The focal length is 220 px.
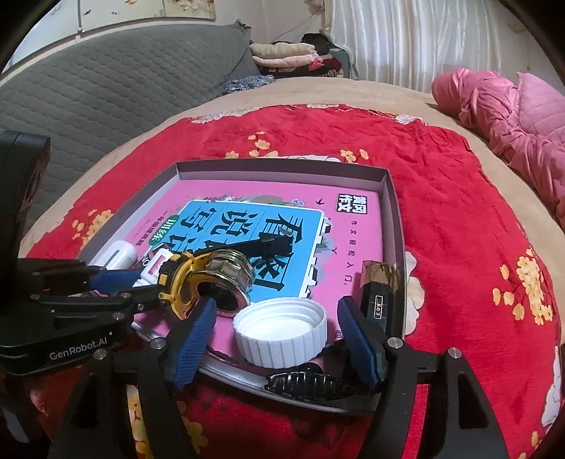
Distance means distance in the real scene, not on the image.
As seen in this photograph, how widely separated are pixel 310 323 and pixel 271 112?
1.696ft

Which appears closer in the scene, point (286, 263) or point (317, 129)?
point (286, 263)

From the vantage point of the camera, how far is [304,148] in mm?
318

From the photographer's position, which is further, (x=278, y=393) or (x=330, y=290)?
(x=330, y=290)

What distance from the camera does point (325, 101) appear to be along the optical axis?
0.60 m

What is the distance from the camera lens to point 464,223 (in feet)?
0.59

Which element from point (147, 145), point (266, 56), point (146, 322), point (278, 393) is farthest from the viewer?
point (266, 56)

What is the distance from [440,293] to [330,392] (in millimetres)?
118

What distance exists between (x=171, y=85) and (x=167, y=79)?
3.8 centimetres

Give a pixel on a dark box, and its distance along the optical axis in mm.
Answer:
(378, 293), 118 mm

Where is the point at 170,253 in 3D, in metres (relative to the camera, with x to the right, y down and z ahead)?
(-0.087, 0.009, 0.160)

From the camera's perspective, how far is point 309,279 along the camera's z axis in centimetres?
16.0

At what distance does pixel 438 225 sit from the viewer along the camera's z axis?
18.5 centimetres

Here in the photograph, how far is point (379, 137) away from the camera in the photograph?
338 millimetres

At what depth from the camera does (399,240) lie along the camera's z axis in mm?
141

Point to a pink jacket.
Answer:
(512, 116)

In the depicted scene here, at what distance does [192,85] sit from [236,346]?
4.008 ft

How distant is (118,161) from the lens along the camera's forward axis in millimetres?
466

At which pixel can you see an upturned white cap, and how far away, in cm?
[281, 332], 10.1 cm

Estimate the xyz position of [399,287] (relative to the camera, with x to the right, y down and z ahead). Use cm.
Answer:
(7.3, 2.8, 11.6)
